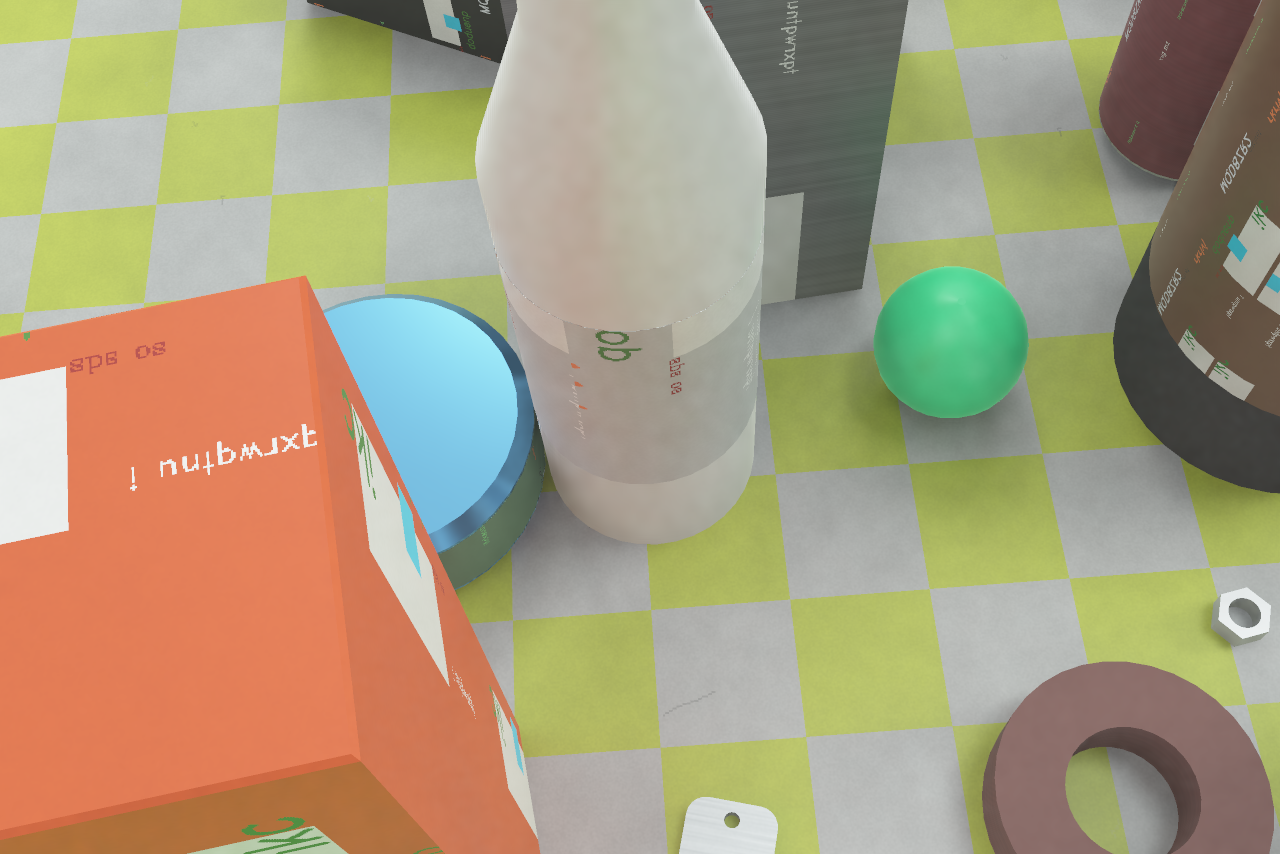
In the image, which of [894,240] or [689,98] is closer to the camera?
[689,98]

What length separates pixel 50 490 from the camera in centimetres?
16.8

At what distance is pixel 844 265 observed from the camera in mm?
416

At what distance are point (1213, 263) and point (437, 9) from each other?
0.264 m

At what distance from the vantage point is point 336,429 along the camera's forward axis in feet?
0.592

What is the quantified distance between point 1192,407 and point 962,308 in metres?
0.069

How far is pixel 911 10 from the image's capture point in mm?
481

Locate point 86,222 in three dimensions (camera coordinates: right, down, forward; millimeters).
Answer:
(-181, -67, 458)

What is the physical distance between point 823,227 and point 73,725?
0.283m

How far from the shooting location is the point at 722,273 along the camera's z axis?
0.287 m

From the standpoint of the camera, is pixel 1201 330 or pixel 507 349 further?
pixel 507 349

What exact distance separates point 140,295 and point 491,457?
5.83 inches

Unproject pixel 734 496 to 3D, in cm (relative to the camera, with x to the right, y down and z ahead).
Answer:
(2.7, 2.0, 39.4)

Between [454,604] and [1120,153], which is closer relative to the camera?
[454,604]

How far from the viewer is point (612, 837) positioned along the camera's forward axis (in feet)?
1.173

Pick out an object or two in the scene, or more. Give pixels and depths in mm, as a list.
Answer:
- ball (951, 342): 374 mm
- nut (1247, 604): 373 mm

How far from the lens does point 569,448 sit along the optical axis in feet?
1.165

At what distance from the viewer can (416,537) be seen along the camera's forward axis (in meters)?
0.239
